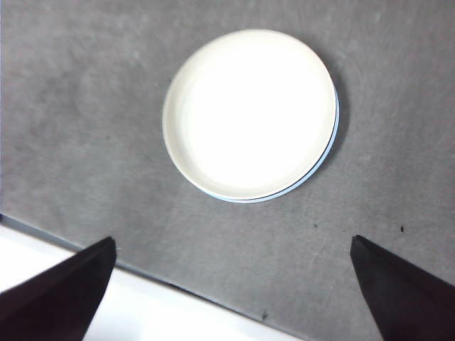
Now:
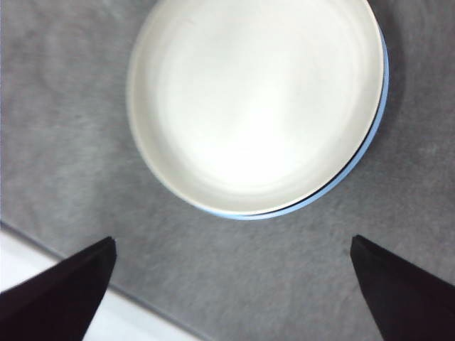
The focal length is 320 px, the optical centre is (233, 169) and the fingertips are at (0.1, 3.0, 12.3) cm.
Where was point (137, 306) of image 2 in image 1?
[154, 282]
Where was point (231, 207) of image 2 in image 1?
[236, 195]
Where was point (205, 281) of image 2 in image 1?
[213, 256]
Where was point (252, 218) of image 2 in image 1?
[252, 201]
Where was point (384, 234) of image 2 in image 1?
[340, 212]
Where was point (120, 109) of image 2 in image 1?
[146, 132]
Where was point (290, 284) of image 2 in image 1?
[277, 251]
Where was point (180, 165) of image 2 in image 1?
[198, 170]
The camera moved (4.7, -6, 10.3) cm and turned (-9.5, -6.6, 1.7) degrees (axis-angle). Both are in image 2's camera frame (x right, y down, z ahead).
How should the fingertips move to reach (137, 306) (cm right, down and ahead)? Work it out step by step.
Match in image 1: (154, 282)
Lens distortion: small
With the camera's turn undone = (154, 282) rotated by (9.5, 6.6, -1.7) degrees = (197, 225)
Parallax in y = 225 - 306 = -81 px
Pixels from centre = 225 - 169 = 56 px
Depth = (focal length · move down - pixels from centre · move ahead) / parallax = (320 · (-6) - 56 · 10.3) / (-81) = (-1920 - 576.8) / (-81) = -2496.8 / (-81) = 30.8 cm
Right of the camera = (x - centre x) · depth / focal length = (137 - 233) · 30.8 / 320 = -9.2 cm
Down from the camera = (y - centre y) · depth / focal length = (306 - 169) · 30.8 / 320 = 13.2 cm
From the fingertips = (right, down, depth) - fingertips = (-9.2, 13.2, 30.8) - (0.1, 3.0, 12.3) = (-9.3, 10.2, 18.5) cm
Between the fingers? no
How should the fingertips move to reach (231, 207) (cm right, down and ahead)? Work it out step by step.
Match in image 1: (236, 195)
Lens distortion: small
With the camera's turn undone = (236, 195) rotated by (9.5, 6.6, -1.7) degrees = (273, 141)
Parallax in y = 141 - 207 = -66 px
Pixels from centre = 141 - 169 = -28 px
Depth = (focal length · move down - pixels from centre · move ahead) / parallax = (320 · (-6) - (-28) · 10.3) / (-66) = (-1920 - (-288.4)) / (-66) = -1631.6 / (-66) = 24.7 cm
Right of the camera = (x - centre x) · depth / focal length = (231 - 233) · 24.7 / 320 = -0.2 cm
Down from the camera = (y - centre y) · depth / focal length = (207 - 169) · 24.7 / 320 = 2.9 cm
From the fingertips = (right, down, depth) - fingertips = (-0.2, 2.9, 24.7) - (0.1, 3.0, 12.3) = (-0.3, -0.1, 12.4) cm
Between the fingers? no
